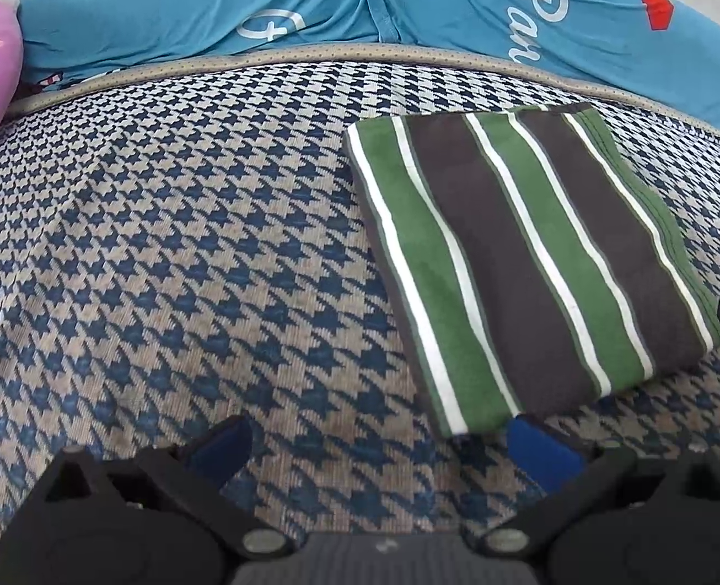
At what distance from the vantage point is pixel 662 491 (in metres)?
0.057

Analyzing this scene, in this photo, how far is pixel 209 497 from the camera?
67 millimetres

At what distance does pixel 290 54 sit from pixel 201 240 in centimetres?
28.3

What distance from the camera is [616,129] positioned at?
0.333m

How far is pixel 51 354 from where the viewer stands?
0.569ft

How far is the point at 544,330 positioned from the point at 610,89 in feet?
1.346

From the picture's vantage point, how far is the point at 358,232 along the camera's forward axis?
22.7cm

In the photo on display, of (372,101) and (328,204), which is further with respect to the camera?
(372,101)

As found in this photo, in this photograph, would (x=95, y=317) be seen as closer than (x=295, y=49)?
Yes

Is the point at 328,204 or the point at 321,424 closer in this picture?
the point at 321,424

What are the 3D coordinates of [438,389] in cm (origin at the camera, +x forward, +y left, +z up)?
(16.1, -3.1, -3.9)

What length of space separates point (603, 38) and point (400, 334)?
0.477 metres

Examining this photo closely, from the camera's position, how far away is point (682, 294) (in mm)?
183

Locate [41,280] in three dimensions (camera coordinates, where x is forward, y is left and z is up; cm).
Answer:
(20.4, 20.2, 1.2)

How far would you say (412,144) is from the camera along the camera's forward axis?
24.9 cm

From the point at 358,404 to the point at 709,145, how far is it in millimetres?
553

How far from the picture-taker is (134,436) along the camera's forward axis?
0.491ft

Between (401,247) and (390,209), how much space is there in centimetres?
2.9

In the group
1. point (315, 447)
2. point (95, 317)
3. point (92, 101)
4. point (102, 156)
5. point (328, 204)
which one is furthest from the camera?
point (92, 101)

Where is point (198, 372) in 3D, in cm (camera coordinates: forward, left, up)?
(17.0, 7.2, -3.4)

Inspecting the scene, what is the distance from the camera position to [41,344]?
17.7 centimetres

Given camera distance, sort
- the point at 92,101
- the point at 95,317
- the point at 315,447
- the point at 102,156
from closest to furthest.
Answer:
the point at 315,447
the point at 95,317
the point at 102,156
the point at 92,101

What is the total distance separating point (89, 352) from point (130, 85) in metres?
0.364
